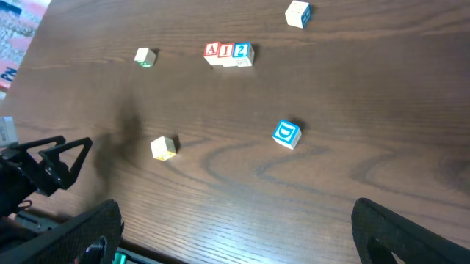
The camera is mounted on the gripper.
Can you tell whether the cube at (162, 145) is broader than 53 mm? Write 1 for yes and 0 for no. 0
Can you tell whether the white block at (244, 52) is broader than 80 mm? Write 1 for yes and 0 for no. 0
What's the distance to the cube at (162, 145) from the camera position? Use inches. Approx. 16.5 in.
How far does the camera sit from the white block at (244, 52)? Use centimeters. Approx. 41.2 cm.
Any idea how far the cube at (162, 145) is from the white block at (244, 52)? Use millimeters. Approx. 216 mm.
